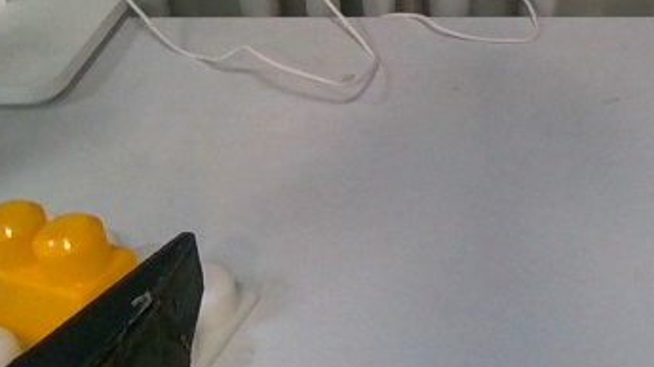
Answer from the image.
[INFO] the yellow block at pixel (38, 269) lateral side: Left
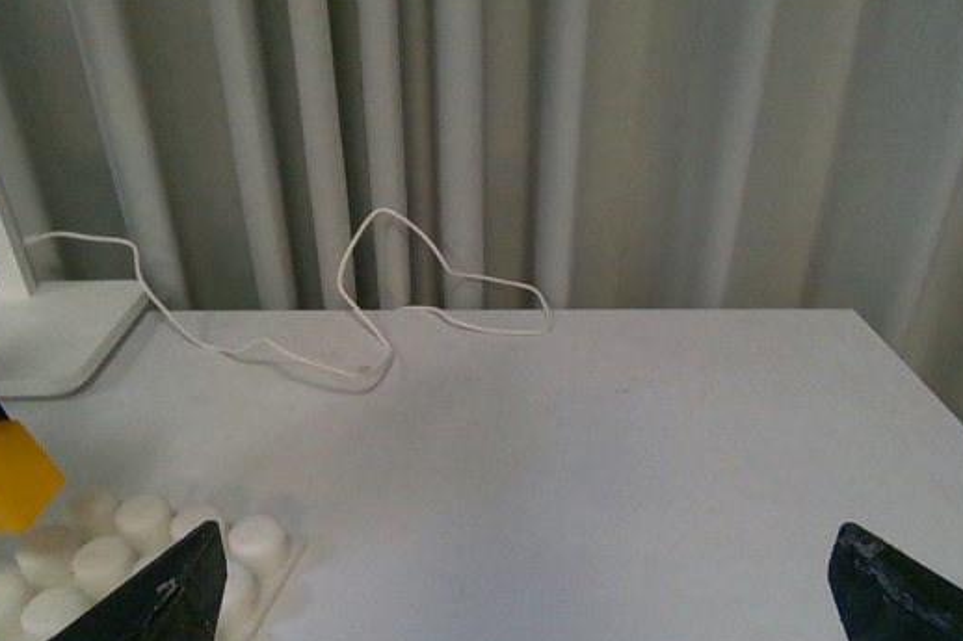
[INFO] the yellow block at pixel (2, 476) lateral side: Left
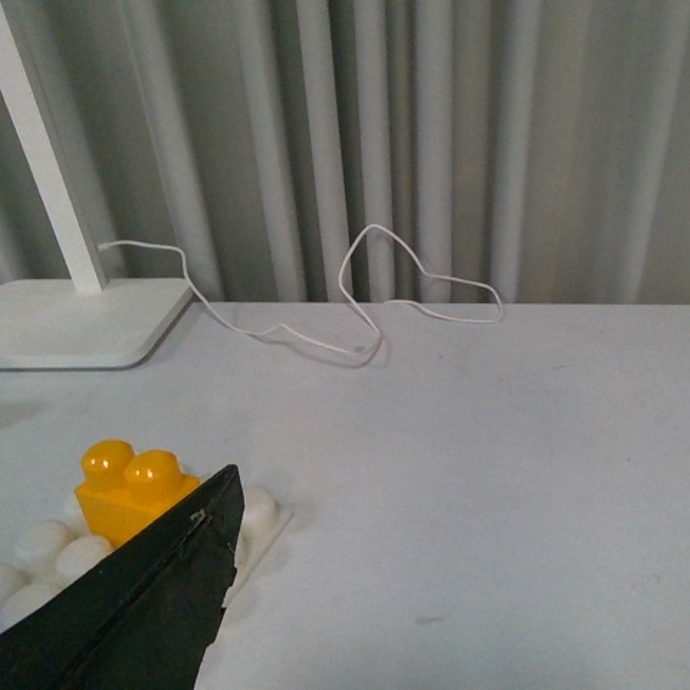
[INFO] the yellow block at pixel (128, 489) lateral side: Left
